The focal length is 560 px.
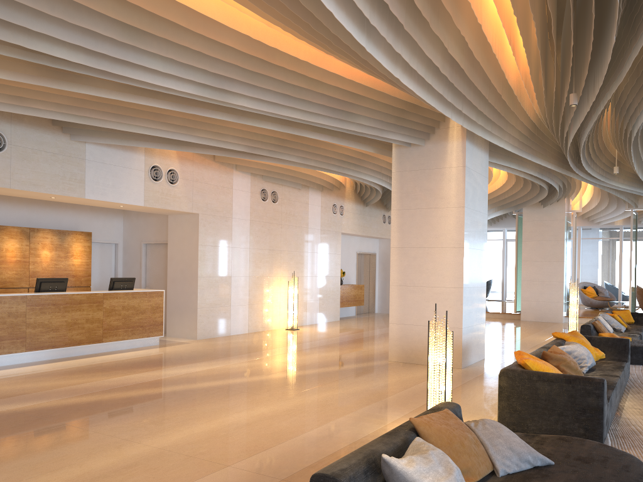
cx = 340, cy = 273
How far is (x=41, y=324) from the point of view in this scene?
28.2ft

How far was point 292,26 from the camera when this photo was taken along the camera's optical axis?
17.8 ft

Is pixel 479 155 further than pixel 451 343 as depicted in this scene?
Yes

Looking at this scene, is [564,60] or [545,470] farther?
[564,60]

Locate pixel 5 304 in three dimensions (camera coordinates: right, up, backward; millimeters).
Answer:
(-4890, -461, -8132)

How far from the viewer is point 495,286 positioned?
25.5m

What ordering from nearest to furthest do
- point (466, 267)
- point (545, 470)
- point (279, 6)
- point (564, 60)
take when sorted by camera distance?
point (545, 470) < point (279, 6) < point (564, 60) < point (466, 267)

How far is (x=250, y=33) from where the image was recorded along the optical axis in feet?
19.1

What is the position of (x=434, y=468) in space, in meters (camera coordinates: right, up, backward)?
(0.44, -0.93, -2.65)

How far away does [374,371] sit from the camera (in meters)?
8.22

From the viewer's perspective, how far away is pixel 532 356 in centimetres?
572

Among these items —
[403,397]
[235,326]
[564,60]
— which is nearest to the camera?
[403,397]

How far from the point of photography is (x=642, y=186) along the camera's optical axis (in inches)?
529

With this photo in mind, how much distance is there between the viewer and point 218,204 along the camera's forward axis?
11926 mm

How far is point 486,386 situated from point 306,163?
5510mm

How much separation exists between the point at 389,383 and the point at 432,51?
411 centimetres

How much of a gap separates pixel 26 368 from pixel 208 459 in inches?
200

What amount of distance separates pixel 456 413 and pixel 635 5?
3.87 metres

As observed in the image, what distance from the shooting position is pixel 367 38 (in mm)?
5078

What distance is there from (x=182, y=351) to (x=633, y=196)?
13079 mm

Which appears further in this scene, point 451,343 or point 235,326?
point 235,326

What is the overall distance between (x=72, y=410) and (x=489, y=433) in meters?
4.34

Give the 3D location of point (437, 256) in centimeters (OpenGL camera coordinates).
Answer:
(153, 26, -879)
